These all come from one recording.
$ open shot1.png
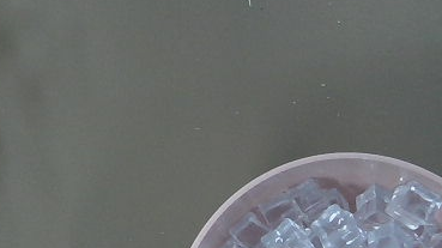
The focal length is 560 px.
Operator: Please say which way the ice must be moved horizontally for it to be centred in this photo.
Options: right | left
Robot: left
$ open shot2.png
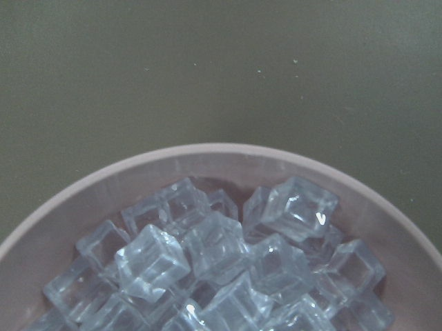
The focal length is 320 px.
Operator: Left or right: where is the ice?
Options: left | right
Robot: left
